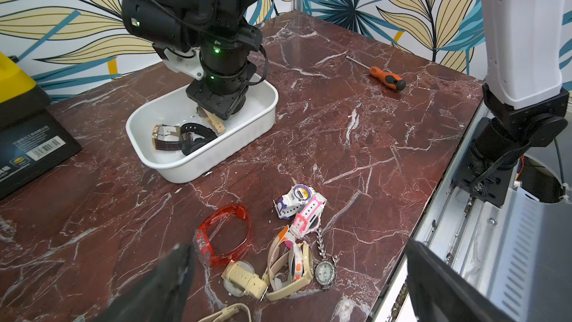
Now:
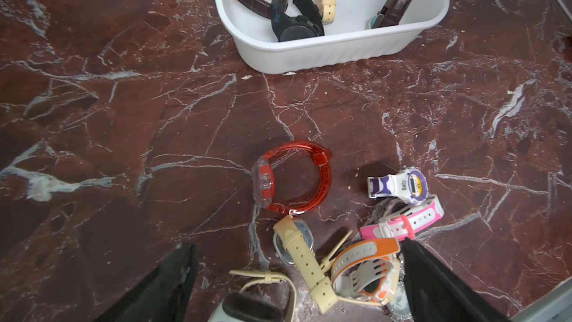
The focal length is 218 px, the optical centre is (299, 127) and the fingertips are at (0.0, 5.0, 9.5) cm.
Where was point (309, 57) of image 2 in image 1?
[211, 156]
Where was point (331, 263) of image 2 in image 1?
[267, 273]
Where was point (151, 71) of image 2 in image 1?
[105, 221]
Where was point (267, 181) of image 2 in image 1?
[202, 242]
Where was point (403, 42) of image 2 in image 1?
[267, 121]
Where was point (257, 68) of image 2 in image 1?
[181, 180]
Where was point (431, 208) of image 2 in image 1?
[314, 200]
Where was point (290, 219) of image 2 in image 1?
[232, 263]
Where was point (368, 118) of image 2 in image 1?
[268, 173]
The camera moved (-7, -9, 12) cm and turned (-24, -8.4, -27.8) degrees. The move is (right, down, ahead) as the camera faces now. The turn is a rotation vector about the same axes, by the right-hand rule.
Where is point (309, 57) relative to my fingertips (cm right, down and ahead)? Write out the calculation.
Match in image 1: (211, 156)
Lens distortion: small
Corrected for the turn = (211, 156) rotated by (24, 8.4, 27.8) degrees = (260, 28)
Parallax in x = 260 - 309 = -49 px
Pixels from centre = 260 - 299 = -39 px
Depth = (focal length * move right - pixels from centre * move ahead) / parallax = (218 * (-7) - (-39) * 12) / (-49) = (-1526 - (-468)) / (-49) = -1058 / (-49) = 21.6 cm
Right of the camera ~ 1.0 cm
Down from the camera ~ -6.5 cm
Offset = (right, down, depth) - fingertips = (1.0, -6.5, 21.6) - (0.0, 5.0, 9.5) = (1.0, -11.5, 12.1) cm
Between the fingers? no
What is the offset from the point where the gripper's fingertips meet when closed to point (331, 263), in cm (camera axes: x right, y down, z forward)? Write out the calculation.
Match in image 1: (267, 273)
Lens distortion: small
Corrected for the turn = (267, 273) rotated by (24, 8.4, 27.8) degrees = (267, 147)
Parallax in y = 147 - 263 = -116 px
Pixels from centre = 147 - 127 = 20 px
Depth = (focal length * move down - pixels from centre * move ahead) / parallax = (218 * (-9) - 20 * 12) / (-116) = (-1962 - 240) / (-116) = -2202 / (-116) = 19.0 cm
Right of the camera ~ 2.8 cm
Down from the camera ~ 11.1 cm
Offset = (right, down, depth) - fingertips = (2.8, 11.1, 19.0) - (0.0, 5.0, 9.5) = (2.8, 6.1, 9.5) cm
Between the fingers? no
